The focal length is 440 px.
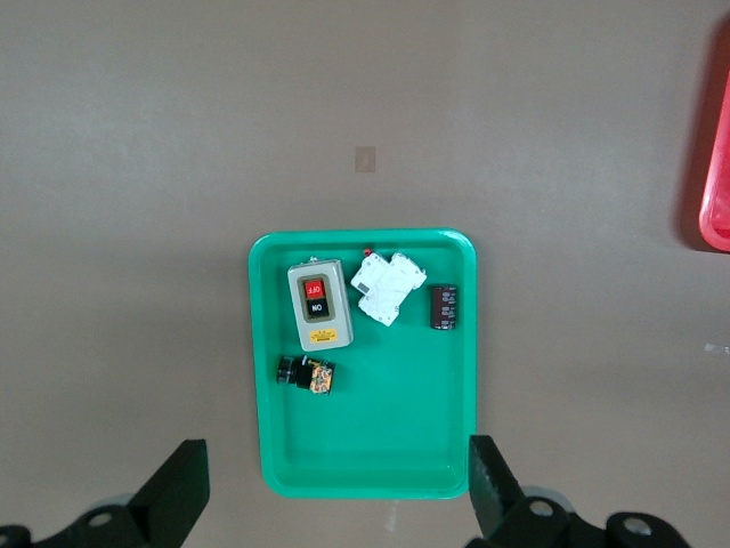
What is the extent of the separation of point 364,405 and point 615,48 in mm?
497

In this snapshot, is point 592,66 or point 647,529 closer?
point 647,529

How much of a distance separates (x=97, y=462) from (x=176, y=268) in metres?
0.294

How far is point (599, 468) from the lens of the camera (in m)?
0.547

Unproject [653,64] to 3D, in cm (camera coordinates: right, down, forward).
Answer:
(30.7, -23.2, 47.4)

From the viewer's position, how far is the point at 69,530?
101 millimetres

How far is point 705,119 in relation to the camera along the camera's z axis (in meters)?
0.479

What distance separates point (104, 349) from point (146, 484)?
52.8cm

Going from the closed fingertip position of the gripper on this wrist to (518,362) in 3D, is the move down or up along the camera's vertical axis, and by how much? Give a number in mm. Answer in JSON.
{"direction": "down", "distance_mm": 39}

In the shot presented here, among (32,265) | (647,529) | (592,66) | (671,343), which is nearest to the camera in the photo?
(647,529)

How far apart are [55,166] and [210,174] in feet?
0.637

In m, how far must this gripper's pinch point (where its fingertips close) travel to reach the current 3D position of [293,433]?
0.433

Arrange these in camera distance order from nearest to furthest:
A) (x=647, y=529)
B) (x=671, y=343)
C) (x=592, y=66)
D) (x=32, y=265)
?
(x=647, y=529), (x=592, y=66), (x=671, y=343), (x=32, y=265)

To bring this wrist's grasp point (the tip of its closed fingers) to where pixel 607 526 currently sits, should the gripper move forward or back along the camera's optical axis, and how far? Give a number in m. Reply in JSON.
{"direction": "back", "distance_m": 0.064}

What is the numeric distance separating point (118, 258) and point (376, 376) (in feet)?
1.157

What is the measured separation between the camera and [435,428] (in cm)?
55.3

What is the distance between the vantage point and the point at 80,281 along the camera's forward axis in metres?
0.552

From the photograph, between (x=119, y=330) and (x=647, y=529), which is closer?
(x=647, y=529)

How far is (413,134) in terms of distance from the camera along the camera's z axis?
500mm

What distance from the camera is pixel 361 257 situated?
20.62 inches

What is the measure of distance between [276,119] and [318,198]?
101 millimetres

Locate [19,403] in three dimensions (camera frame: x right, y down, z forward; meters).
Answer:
(-0.464, 0.166, 0.584)

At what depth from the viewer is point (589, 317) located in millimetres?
519

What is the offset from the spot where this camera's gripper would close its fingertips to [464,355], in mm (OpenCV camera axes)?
(121, 26, 346)

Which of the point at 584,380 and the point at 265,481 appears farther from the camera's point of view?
the point at 265,481

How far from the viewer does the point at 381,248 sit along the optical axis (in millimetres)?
519

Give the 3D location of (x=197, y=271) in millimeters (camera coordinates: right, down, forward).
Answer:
(-209, -10, 541)
